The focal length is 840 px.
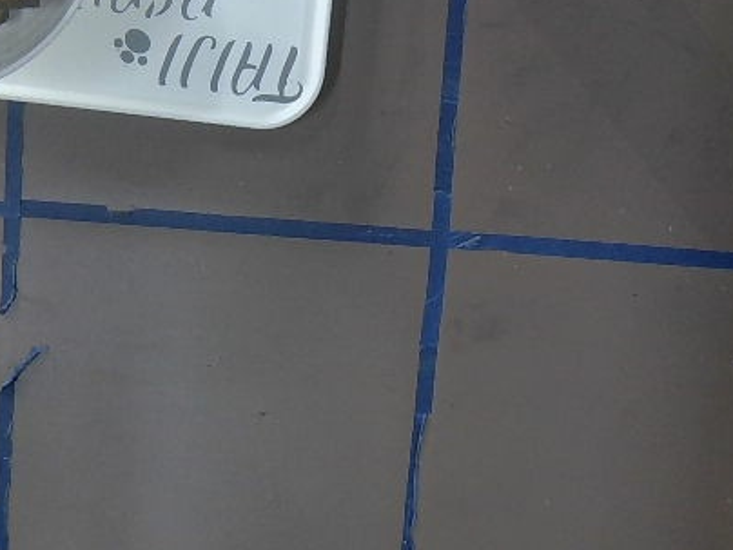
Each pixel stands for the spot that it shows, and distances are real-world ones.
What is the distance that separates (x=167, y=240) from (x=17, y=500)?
7.10 inches

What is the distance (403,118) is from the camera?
47.3cm

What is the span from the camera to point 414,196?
1.564 ft

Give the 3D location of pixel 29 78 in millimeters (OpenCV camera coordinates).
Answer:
(-188, -110, 470)

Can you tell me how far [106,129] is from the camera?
1.557 ft

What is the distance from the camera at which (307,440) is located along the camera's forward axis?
1.613 ft

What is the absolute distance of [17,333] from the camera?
1.591ft

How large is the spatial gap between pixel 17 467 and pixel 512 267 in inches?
12.29

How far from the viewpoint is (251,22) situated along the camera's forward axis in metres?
0.467

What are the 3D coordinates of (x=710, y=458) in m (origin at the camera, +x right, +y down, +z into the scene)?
(0.198, 0.106, 0.488)

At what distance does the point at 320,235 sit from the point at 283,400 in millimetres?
98

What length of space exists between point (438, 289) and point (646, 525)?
184mm

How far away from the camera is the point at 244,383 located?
1.603 ft

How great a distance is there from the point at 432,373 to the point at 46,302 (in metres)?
0.226

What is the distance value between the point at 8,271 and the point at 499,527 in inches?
12.64

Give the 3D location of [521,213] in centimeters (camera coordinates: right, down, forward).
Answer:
(8.7, -3.5, 47.7)

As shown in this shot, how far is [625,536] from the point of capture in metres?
0.494

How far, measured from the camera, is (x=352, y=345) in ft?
1.594
